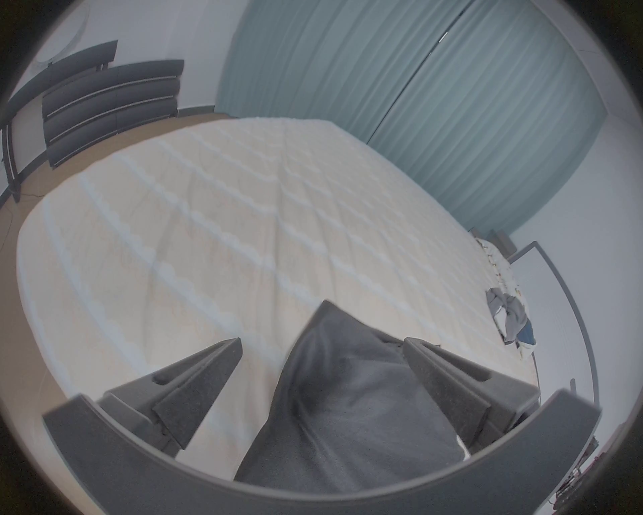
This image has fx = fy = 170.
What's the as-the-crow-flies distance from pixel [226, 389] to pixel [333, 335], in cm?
11.0cm
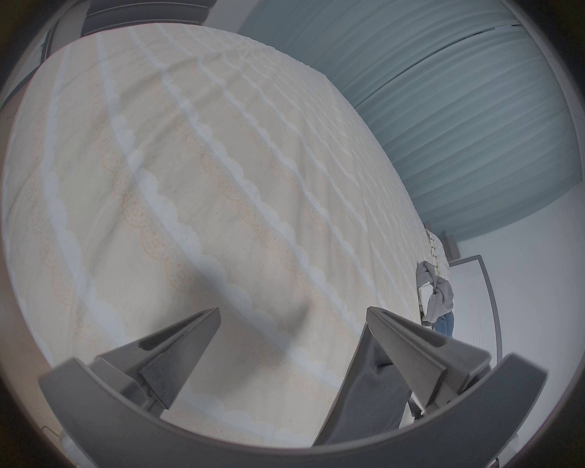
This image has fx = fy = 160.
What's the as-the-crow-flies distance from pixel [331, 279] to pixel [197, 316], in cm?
14.7cm
